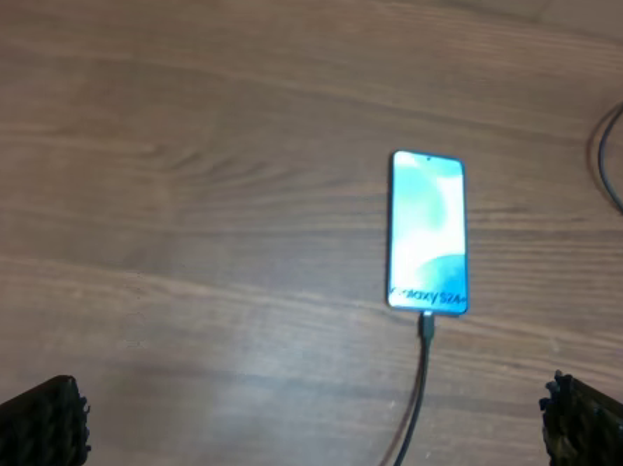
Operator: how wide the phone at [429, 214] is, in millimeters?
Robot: 75 millimeters
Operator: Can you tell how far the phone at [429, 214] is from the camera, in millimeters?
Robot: 435 millimeters
